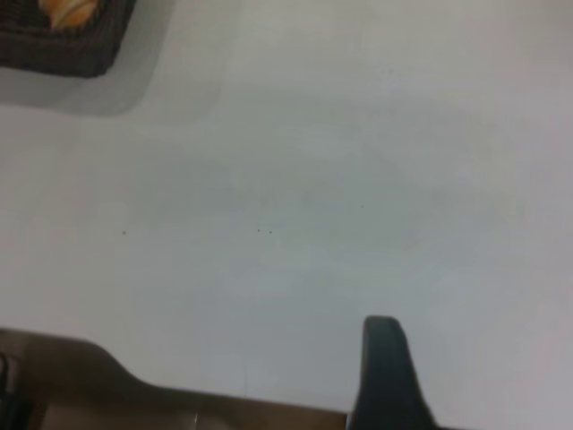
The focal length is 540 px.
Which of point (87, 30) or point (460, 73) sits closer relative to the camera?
point (87, 30)

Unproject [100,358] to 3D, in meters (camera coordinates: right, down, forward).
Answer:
(-0.133, 0.102, 0.402)

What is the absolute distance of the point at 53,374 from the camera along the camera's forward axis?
1.305 feet

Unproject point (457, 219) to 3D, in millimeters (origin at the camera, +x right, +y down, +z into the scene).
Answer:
(145, 0, 451)

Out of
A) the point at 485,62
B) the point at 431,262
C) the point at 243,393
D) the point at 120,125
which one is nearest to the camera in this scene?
the point at 243,393

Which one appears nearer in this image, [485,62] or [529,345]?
[529,345]

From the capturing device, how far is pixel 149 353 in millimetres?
405

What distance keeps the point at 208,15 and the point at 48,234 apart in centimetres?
24.9

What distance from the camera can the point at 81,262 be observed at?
1.406 ft

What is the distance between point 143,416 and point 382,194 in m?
0.25

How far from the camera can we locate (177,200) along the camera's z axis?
0.45 m

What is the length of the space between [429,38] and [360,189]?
17.2cm

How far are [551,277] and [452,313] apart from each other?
8.7 cm

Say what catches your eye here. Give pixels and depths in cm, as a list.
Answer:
- basket (62, 53): 42.9 cm

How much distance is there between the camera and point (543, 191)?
0.46 m

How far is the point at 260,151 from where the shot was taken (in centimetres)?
46.9

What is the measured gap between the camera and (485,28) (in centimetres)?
52.3

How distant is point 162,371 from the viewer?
15.77 inches
